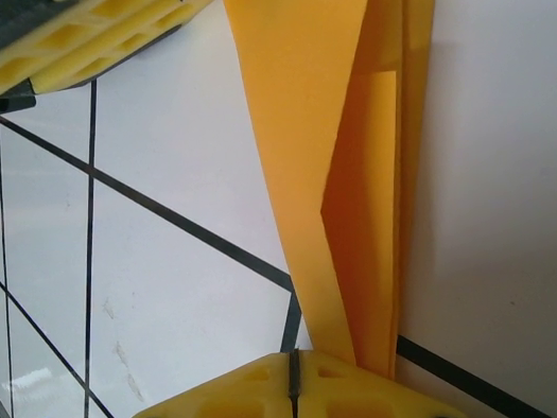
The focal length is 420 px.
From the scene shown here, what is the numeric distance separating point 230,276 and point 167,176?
3.6 centimetres

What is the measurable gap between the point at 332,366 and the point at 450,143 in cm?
4.6

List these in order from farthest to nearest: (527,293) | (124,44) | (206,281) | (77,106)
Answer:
(77,106) → (206,281) → (124,44) → (527,293)

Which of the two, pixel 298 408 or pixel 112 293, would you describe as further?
pixel 112 293

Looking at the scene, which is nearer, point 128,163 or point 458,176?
point 458,176

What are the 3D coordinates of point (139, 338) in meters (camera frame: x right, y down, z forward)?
(-0.049, 0.046, 0.148)

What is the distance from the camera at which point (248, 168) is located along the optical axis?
0.10 meters

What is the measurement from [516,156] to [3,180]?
24.0cm

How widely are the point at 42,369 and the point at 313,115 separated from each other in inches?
8.66

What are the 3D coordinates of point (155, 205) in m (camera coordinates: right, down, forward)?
(-0.038, -0.001, 0.130)

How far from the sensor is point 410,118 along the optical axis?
7.2 centimetres

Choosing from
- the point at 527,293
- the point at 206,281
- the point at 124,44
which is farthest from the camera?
the point at 206,281

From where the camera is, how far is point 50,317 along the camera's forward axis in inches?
8.04

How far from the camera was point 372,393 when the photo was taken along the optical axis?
7.0 centimetres

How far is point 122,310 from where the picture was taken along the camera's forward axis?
0.15 meters

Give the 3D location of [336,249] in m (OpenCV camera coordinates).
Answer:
(0.012, 0.008, 0.082)

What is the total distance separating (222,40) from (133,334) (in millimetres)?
106

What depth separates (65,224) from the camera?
177 millimetres

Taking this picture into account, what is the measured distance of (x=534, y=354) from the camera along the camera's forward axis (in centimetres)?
6.5

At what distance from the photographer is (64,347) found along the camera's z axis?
0.20 meters

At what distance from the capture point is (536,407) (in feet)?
0.21

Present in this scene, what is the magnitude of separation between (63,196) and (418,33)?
0.16m
